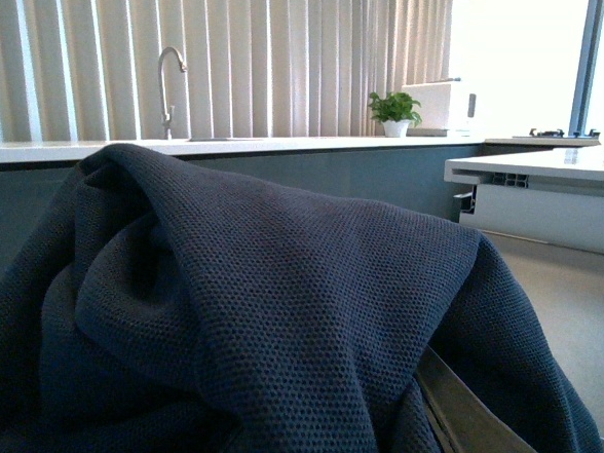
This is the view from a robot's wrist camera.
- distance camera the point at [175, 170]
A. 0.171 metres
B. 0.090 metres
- B
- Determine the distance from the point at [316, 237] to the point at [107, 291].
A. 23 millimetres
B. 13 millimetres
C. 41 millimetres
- C
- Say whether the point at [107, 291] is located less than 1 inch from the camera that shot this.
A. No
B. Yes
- A
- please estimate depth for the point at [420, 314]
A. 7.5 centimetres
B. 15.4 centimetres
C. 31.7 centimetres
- A
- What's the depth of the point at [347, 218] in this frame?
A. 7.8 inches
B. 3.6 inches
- B
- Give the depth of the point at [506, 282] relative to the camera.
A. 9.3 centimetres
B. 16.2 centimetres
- A
